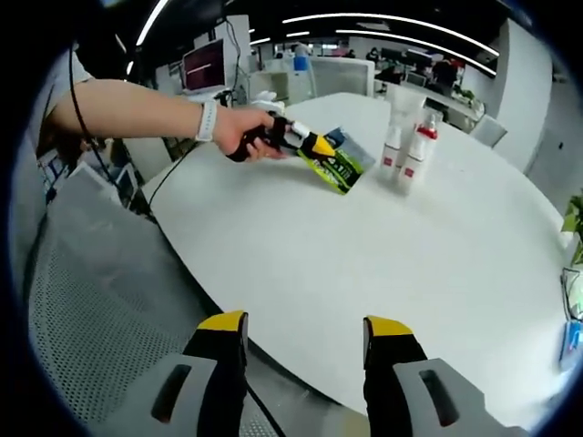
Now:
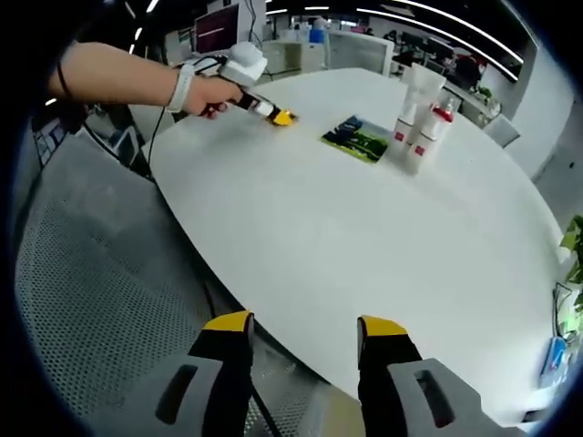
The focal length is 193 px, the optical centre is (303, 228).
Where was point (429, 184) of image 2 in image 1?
[421, 203]
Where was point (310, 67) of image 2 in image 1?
[297, 96]
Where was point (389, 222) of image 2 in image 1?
[385, 246]
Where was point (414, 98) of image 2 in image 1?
[398, 122]
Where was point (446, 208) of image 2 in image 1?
[440, 224]
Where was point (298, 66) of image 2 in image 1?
[286, 96]
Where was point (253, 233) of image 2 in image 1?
[255, 269]
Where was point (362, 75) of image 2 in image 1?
[347, 99]
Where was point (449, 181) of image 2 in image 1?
[441, 196]
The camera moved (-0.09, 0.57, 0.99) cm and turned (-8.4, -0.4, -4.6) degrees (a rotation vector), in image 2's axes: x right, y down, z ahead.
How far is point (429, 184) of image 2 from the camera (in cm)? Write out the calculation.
In image 1: (421, 203)
Lens distortion: too large to triangulate
Depth by eye: about 28.8 cm
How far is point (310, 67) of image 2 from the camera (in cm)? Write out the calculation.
In image 1: (297, 96)
Lens distortion: too large to triangulate
Depth by eye: about 214.2 cm
